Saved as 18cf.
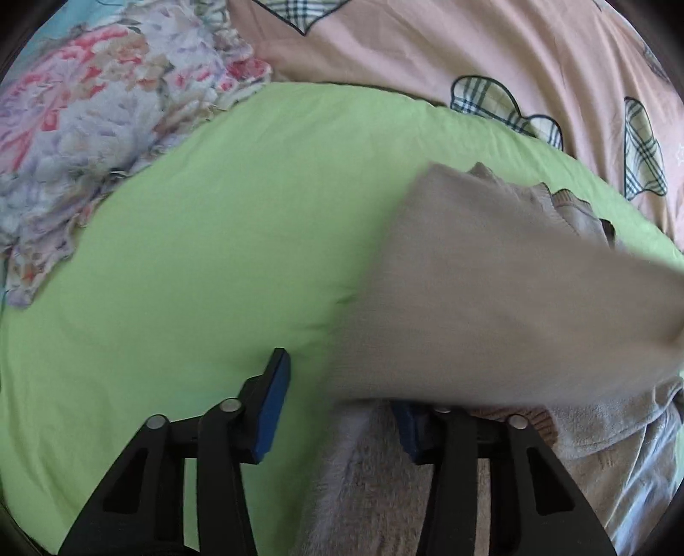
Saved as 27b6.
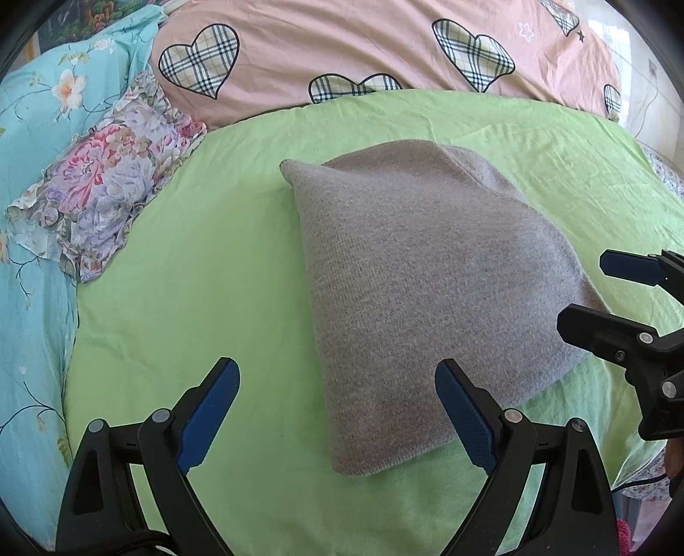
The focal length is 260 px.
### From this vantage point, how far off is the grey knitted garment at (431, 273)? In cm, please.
Somewhere near 14.8 centimeters.

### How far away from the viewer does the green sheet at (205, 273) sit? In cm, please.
Maybe 26.0 centimeters.

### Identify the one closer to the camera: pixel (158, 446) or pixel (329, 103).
Looks like pixel (158, 446).

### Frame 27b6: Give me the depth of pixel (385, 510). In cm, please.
About 11.5 centimeters.

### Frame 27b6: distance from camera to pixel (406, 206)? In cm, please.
Approximately 18.1 centimeters.

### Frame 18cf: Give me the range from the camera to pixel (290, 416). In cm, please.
Looks like 11.1 centimeters.

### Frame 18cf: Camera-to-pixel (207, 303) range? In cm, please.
It's roughly 13.8 centimeters from the lens.

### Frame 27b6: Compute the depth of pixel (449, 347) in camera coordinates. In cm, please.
13.5 centimeters, roughly.

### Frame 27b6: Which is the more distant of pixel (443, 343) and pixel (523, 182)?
Pixel (523, 182) is the farther one.

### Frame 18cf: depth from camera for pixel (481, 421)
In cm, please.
I'd say 7.1 centimeters.

